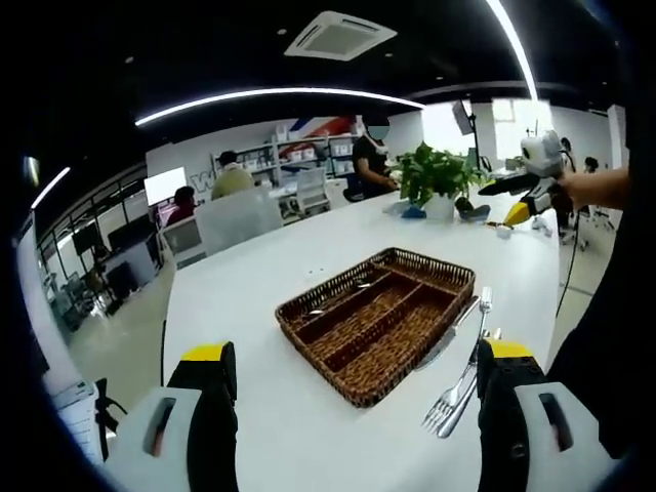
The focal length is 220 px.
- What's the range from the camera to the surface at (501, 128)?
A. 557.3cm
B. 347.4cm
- B
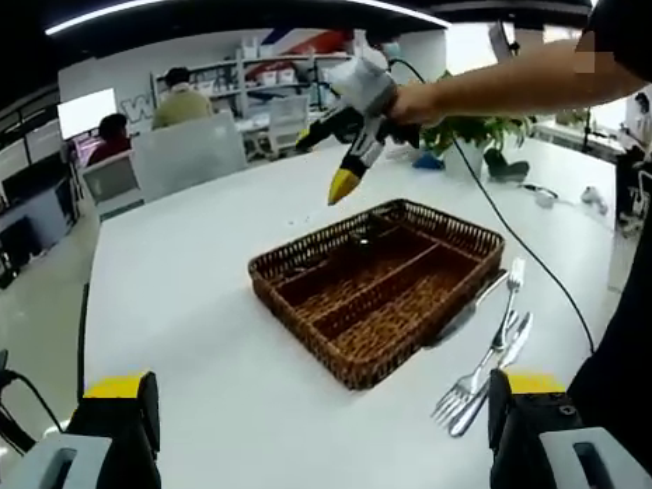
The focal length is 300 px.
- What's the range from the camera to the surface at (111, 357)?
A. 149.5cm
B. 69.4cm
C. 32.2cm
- C
